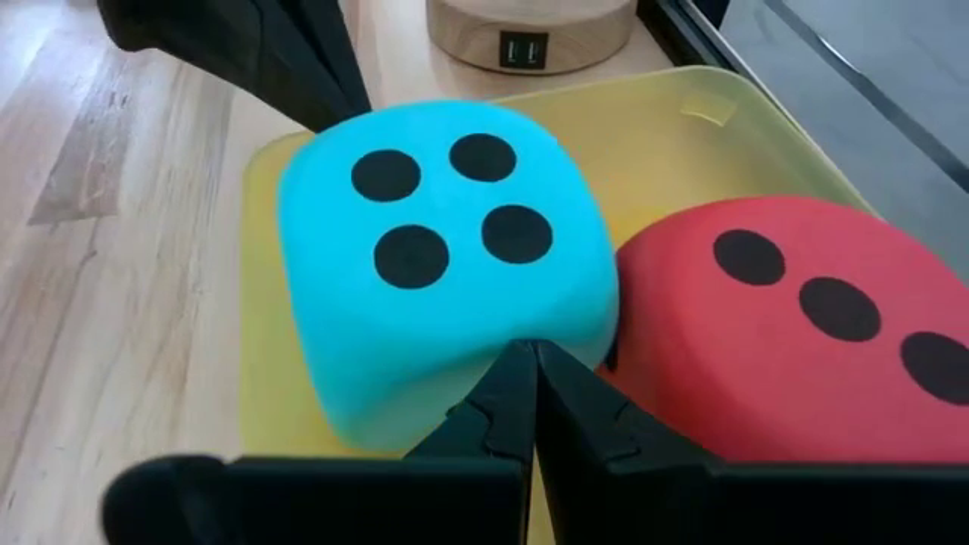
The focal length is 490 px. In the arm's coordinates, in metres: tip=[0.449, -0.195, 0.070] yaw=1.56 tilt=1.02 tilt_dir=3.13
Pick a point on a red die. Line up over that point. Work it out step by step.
Red die: pixel (792, 353)
Where the gripper would land: (518, 463)
Gap right in the picture ~ 0.054 m
Gap up in the picture ~ -0.002 m
Picture right, in the arm's axes = (cos(yaw), sin(yaw)) = (cos(1.56), sin(1.56)) = (0.011, 1.000)
Picture up, in the arm's axes = (-sin(yaw), cos(yaw)) = (-1.000, 0.011)
Move = gap right * picture right + gap up * picture up = 0.054 * (0.011, 1.000) + (-0.002) * (-1.000, 0.011) = (0.003, 0.054) m
Target = tip + move = (0.449, -0.195) + (0.003, 0.054) = (0.452, -0.141) m
Length of the move = sqrt(0.003**2 + 0.054**2) = 0.054 m
Lined up already (within 0.02 m)? 0.054 >= 0.02, so no
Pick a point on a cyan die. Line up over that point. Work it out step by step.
Cyan die: pixel (448, 259)
Where the gripper would land: (518, 463)
Gap right in the picture ~ -0.019 m
Gap up in the picture ~ 0.019 m
Picture right, in the arm's axes = (cos(yaw), sin(yaw)) = (cos(1.56), sin(1.56)) = (0.011, 1.000)
Picture up, in the arm's axes = (-sin(yaw), cos(yaw)) = (-1.000, 0.011)
Move = gap right * picture right + gap up * picture up = -0.019 * (0.011, 1.000) + 0.019 * (-1.000, 0.011) = (-0.019, -0.019) m
Target = tip + move = (0.449, -0.195) + (-0.019, -0.019) = (0.430, -0.214) m
Length of the move = sqrt((-0.019)**2 + (-0.019)**2) = 0.027 m
Lined up already (within 0.02 m)? 0.027 >= 0.02, so no
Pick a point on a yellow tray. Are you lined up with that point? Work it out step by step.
Yellow tray: pixel (715, 146)
Where the gripper would land: (518, 463)
Gap right in the picture ~ 0.089 m
Gap up in the picture ~ 0.123 m
Picture right, in the arm's axes = (cos(yaw), sin(yaw)) = (cos(1.56), sin(1.56)) = (0.011, 1.000)
Picture up, in the arm's axes = (-sin(yaw), cos(yaw)) = (-1.000, 0.011)
Move = gap right * picture right + gap up * picture up = 0.089 * (0.011, 1.000) + 0.123 * (-1.000, 0.011) = (-0.122, 0.090) m
Target = tip + move = (0.449, -0.195) + (-0.122, 0.090) = (0.327, -0.105) m
Length of the move = sqrt((-0.122)**2 + 0.090**2) = 0.152 m
Lined up (within 0.02 m)? 0.152 >= 0.02, so no
